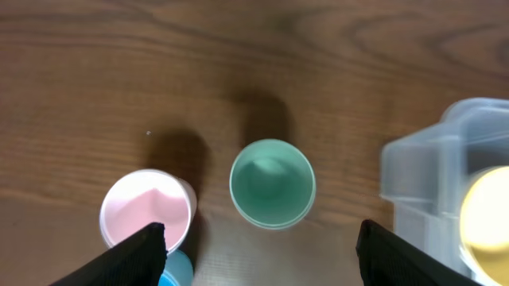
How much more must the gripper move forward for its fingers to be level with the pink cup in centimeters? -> 15.7 centimeters
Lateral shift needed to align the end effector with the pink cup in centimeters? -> left by 11.7 centimeters
